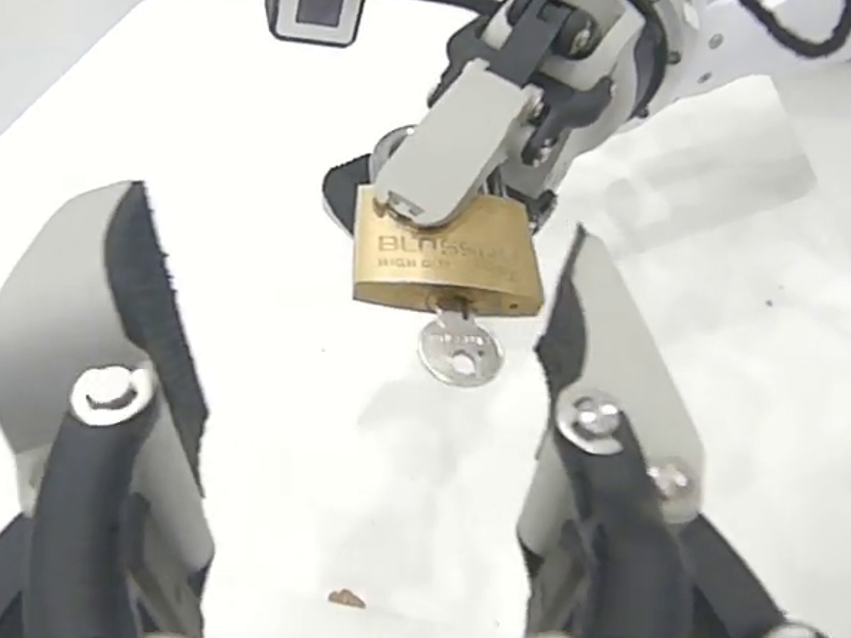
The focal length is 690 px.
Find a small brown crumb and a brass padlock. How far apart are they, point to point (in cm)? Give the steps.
Small brown crumb: pixel (345, 600), depth ~ 26.4 cm
Brass padlock: pixel (446, 258), depth ~ 16.0 cm
Difference across the image ~ 13.7 cm
Depth difference = 26.4 - 16.0 = 10.4 cm
Straight-line distance = sqrt(difference across the image**2 + depth difference**2) = sqrt(13.7**2 + 10.4**2) = 17.2 cm
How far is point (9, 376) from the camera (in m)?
0.09
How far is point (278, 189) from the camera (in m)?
0.46
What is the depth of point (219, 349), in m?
0.36
